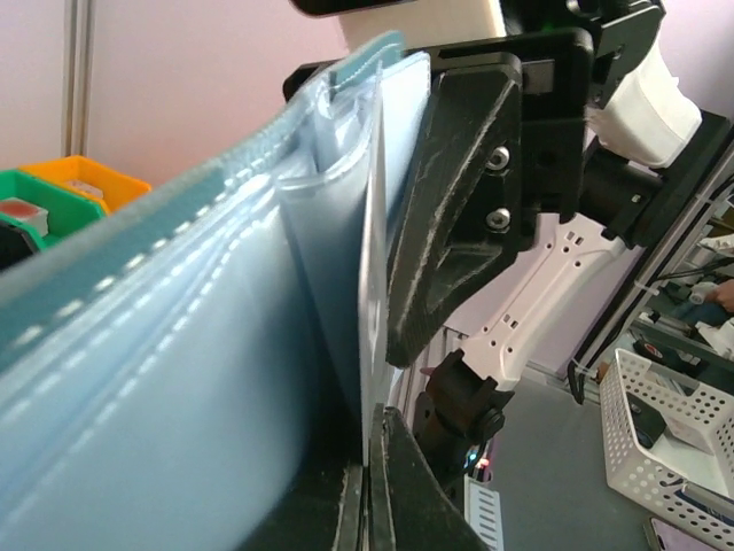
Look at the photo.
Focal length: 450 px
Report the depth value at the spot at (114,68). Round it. approx. 76 cm
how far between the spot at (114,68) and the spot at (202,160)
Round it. approx. 21 cm
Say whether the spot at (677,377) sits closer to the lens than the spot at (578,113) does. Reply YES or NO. NO
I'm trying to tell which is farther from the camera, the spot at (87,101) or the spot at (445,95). the spot at (87,101)
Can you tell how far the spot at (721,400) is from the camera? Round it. approx. 77 cm
